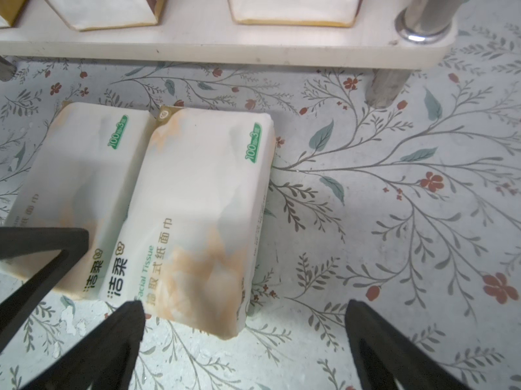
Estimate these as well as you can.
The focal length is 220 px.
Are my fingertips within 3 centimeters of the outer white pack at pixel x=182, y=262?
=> no
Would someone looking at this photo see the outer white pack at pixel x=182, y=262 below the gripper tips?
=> no
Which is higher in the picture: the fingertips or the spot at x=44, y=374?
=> the fingertips
